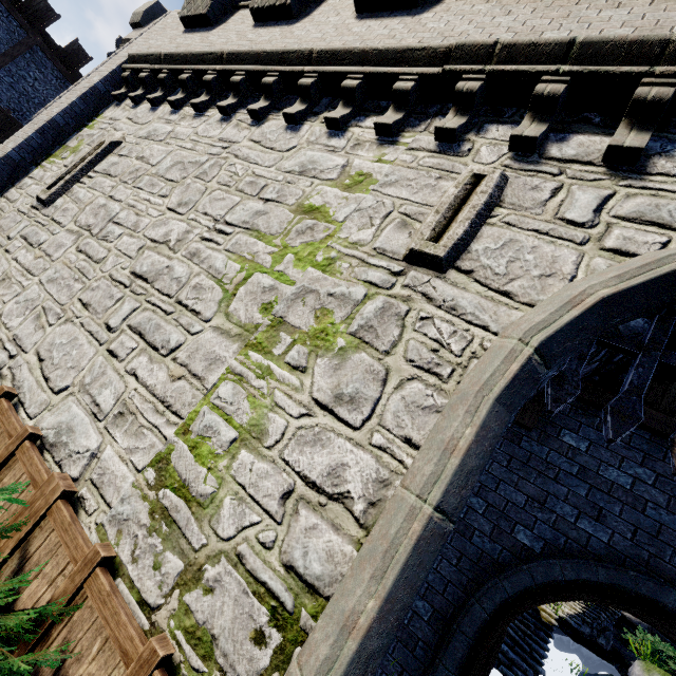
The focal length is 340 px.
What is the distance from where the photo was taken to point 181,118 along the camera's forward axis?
304 inches

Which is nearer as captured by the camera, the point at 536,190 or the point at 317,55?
the point at 536,190

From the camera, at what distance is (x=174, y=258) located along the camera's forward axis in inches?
205

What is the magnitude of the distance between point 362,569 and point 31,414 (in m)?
4.73

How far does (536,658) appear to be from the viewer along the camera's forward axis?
1015 cm

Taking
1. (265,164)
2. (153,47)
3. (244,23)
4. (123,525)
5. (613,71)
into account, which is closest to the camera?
(123,525)

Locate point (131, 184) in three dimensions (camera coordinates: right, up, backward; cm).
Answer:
(-419, 312, -685)

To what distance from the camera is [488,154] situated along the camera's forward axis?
4262 millimetres

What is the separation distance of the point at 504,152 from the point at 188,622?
5.82m

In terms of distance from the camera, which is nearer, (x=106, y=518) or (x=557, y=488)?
(x=106, y=518)

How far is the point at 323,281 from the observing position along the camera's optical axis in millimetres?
4039

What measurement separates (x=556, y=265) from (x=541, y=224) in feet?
1.84

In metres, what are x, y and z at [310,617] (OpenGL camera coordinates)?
(-0.21, -2.06, -2.50)

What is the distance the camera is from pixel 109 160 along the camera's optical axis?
779 cm

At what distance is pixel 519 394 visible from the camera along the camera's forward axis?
269 cm

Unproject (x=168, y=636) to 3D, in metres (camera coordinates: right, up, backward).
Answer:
(-1.35, -2.38, -2.70)

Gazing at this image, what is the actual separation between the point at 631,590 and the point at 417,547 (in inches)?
129

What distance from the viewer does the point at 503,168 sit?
407 centimetres

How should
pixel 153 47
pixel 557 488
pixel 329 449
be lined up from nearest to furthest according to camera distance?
pixel 329 449 → pixel 557 488 → pixel 153 47

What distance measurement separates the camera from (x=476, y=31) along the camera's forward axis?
4805mm

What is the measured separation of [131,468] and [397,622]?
2.97 m

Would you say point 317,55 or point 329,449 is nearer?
point 329,449

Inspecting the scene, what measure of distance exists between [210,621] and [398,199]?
185 inches
